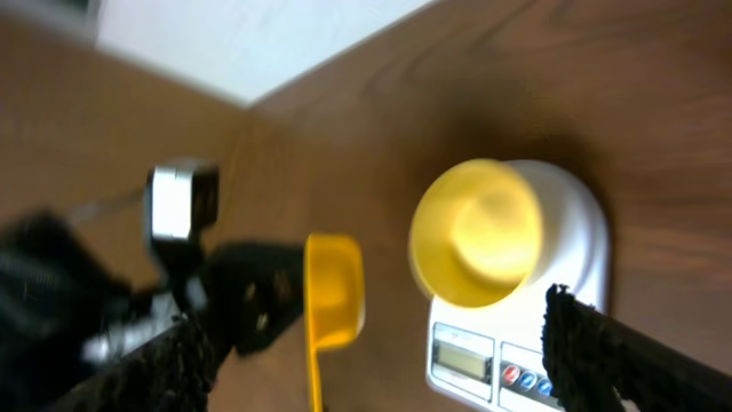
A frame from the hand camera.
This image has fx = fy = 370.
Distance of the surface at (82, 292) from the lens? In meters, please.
0.225 m
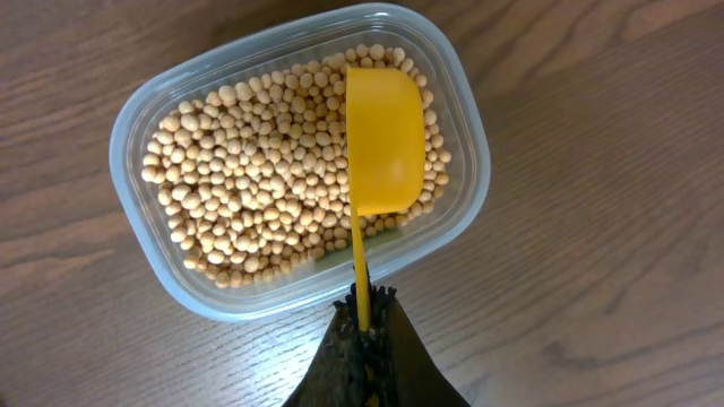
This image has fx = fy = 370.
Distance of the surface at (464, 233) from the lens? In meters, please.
0.251 m
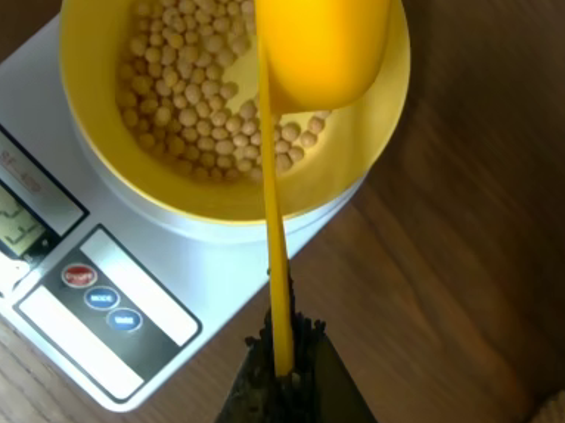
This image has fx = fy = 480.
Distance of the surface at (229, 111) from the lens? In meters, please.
0.199 m
